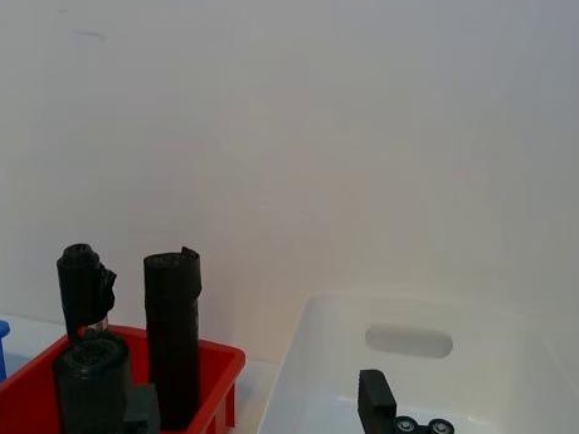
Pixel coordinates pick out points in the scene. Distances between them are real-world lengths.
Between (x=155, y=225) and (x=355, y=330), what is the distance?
244 mm

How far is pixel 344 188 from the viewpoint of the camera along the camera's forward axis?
490 mm

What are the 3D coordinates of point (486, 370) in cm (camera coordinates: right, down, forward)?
(17.8, 14.0, 46.0)

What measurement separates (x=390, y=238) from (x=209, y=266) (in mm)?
197

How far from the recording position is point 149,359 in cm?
42.8

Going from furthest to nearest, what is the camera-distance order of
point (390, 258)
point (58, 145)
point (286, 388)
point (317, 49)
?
point (58, 145), point (390, 258), point (317, 49), point (286, 388)

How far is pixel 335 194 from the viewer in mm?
494

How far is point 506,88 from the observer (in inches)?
17.19

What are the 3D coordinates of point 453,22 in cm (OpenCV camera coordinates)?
(13.7, -16.4, 43.1)

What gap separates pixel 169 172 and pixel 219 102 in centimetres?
9.5

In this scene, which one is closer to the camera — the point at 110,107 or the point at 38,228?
the point at 110,107

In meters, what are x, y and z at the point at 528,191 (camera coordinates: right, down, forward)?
(0.209, -0.022, 0.456)

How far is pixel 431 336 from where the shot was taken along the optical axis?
470 mm

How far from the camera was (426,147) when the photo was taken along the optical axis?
463 millimetres

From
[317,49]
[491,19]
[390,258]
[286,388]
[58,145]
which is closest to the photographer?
[286,388]

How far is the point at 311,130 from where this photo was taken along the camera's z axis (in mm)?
481

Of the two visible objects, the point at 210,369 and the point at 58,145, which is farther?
the point at 58,145

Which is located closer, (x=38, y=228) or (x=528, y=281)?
(x=528, y=281)

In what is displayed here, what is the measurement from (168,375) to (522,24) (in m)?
0.416

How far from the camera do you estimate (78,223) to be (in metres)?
0.566

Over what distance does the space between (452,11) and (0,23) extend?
1.514 ft

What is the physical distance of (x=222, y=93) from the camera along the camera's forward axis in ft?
1.606

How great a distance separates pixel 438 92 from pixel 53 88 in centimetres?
39.8
